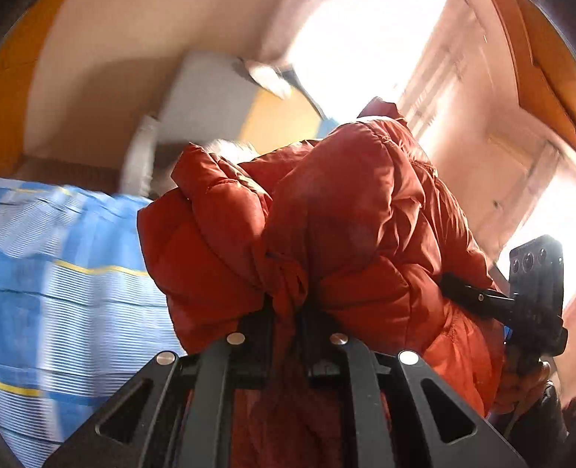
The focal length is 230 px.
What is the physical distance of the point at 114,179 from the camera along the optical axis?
943 millimetres

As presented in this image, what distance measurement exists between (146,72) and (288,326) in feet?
4.155

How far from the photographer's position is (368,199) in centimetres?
9.4

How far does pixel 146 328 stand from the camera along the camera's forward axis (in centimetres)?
19.1

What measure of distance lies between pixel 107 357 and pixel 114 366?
0.036ft

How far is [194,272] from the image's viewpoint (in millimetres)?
101

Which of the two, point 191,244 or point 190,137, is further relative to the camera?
point 190,137

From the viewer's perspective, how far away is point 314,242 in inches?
4.01

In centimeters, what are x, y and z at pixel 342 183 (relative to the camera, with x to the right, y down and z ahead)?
(2.4, -2.2, 9.8)

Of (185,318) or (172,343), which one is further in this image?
(172,343)

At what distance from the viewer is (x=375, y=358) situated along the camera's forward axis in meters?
0.070

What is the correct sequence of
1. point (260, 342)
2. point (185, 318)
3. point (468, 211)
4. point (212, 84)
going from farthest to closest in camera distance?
point (468, 211), point (212, 84), point (185, 318), point (260, 342)

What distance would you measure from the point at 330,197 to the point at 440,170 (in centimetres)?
287.1

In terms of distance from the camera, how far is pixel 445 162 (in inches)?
85.65

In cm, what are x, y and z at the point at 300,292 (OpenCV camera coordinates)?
(0.6, 2.6, 9.9)

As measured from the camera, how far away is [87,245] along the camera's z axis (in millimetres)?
208

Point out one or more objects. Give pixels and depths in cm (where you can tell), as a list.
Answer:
- orange puffer jacket (341,220): 9.7 cm
- blue checked bed sheet (61,272)
- bright window (359,37)

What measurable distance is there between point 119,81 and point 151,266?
1232 mm
